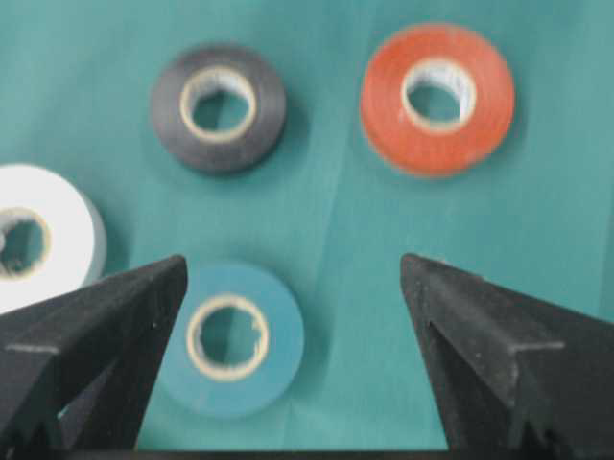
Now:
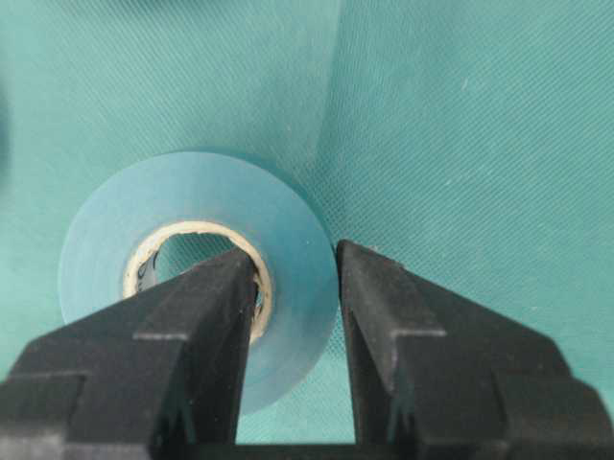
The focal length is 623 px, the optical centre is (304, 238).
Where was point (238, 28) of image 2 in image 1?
[274, 185]
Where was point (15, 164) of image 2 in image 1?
[129, 257]
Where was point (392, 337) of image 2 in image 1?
on the gripper
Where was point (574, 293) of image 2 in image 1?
hidden
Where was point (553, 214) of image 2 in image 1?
hidden
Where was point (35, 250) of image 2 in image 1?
hidden
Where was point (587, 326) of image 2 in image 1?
hidden
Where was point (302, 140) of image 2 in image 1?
[308, 252]
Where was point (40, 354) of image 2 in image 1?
on the gripper
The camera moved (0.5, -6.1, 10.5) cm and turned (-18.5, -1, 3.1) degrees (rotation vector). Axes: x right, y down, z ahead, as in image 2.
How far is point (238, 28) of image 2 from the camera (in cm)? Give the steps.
In image 1: (274, 185)
Lens distortion: small
With the camera's turn undone = (274, 185) rotated by (18.5, 1, -3.1) degrees = (274, -29)
Disparity in y = -29 − 28 = -57 px
Pixels from centre = -29 − 238 = -267 px
Depth = (focal length × move down − pixels from centre × move ahead) / disparity = (623 × (-6.1) − (-267) × 10.5) / (-57) = (-3800.3 − (-2803.5)) / (-57) = -996.8 / (-57) = 17.5 cm
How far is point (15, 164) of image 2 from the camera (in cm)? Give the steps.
In image 1: (129, 257)
Lens distortion: small
With the camera's turn undone = (129, 257) rotated by (18.5, 1, -3.1) degrees = (130, 61)
Disparity in x = 130 − 15 = 115 px
Pixels from centre = 130 − 304 = -174 px
Depth = (focal length × move right − pixels from centre × move ahead) / disparity = (623 × 0.5 − (-174) × 10.5) / 115 = (311.5 − (-1827)) / 115 = 2138.5 / 115 = 18.6 cm
